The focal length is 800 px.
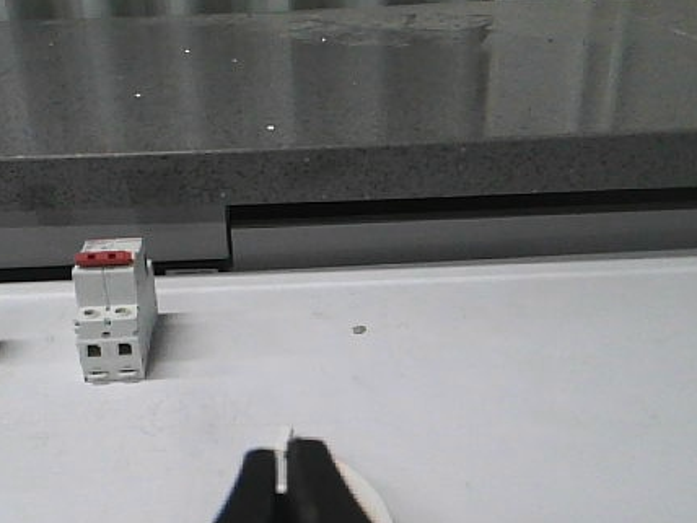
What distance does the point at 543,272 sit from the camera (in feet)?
1.914

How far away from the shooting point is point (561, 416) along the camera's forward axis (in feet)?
1.419

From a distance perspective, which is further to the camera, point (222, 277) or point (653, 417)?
point (222, 277)

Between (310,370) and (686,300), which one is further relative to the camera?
(686,300)

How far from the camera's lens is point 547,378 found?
0.464 meters

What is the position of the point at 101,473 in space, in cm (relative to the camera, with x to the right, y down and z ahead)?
(-12.1, 10.4, 38.4)

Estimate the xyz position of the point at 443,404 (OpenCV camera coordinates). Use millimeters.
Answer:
(51, 78, 439)

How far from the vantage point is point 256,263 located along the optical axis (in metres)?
0.591

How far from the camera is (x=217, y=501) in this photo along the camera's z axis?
36.8 centimetres

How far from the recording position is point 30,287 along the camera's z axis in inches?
22.02

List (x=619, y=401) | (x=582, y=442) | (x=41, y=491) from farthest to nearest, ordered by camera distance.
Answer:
1. (x=619, y=401)
2. (x=582, y=442)
3. (x=41, y=491)

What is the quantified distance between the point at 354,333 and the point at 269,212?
0.419 feet

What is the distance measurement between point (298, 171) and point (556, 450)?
0.809 feet

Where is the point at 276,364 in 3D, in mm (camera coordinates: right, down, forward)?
(-43, 61, 474)

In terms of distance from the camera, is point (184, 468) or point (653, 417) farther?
point (653, 417)

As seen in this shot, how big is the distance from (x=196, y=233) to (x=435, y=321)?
18.5 centimetres

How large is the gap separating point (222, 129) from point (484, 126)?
0.607 ft

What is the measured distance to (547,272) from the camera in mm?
583

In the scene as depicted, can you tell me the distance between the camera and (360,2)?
1065 millimetres

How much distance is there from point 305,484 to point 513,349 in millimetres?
407

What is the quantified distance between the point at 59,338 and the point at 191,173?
0.139 meters

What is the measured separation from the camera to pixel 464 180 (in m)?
0.557

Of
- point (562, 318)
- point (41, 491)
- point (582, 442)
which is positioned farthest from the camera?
point (562, 318)
